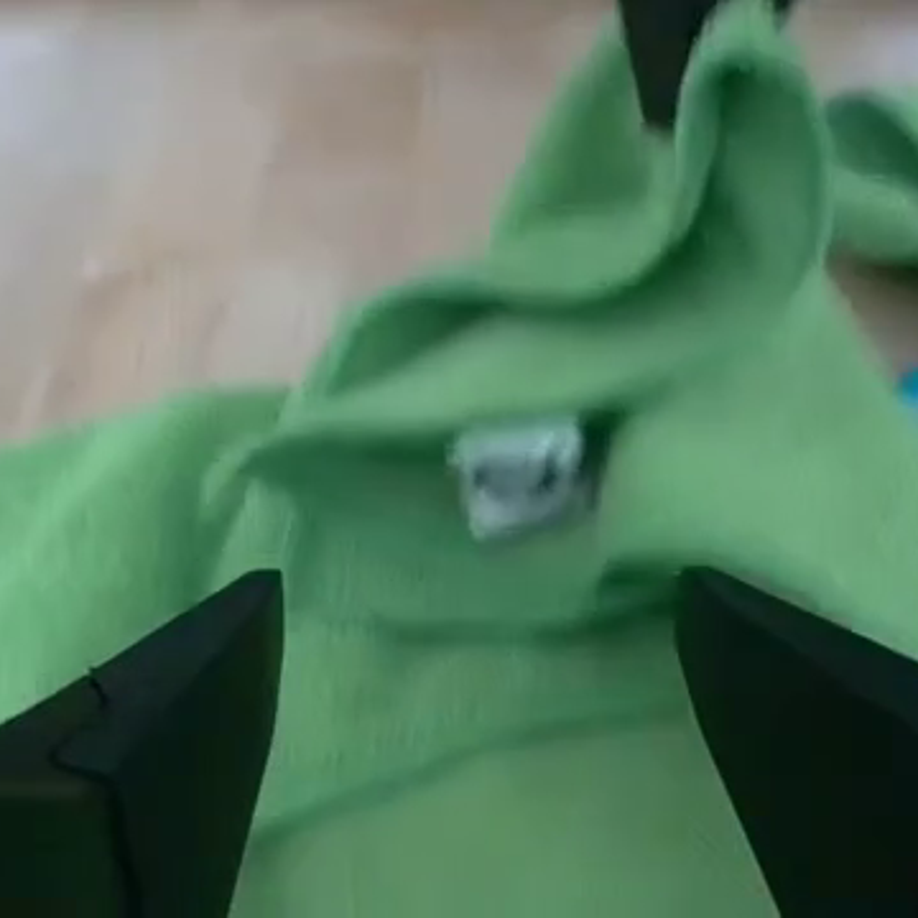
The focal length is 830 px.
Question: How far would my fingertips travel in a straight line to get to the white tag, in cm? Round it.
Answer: About 4 cm from the white tag.

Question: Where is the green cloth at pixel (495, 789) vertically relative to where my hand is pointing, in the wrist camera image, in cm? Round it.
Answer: Moving 4 cm down aligns it.

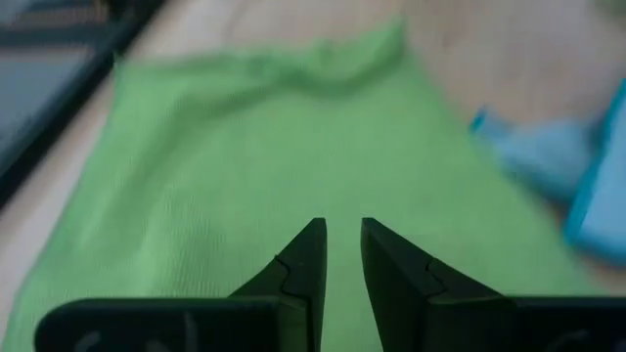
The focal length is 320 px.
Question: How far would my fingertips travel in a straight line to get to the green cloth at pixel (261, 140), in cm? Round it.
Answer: About 15 cm from the green cloth.

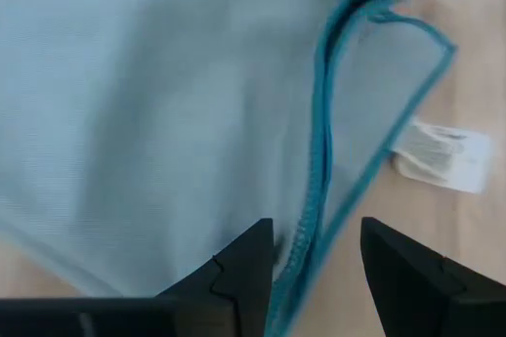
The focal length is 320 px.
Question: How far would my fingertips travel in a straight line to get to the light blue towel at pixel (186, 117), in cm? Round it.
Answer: About 7 cm from the light blue towel at pixel (186, 117).

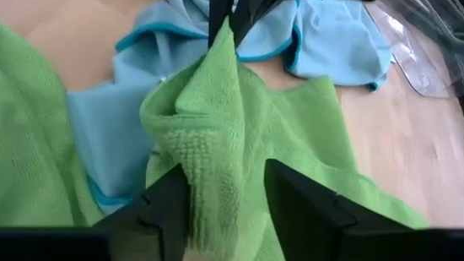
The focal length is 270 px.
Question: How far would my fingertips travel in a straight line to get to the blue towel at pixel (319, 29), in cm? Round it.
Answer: About 33 cm from the blue towel at pixel (319, 29).

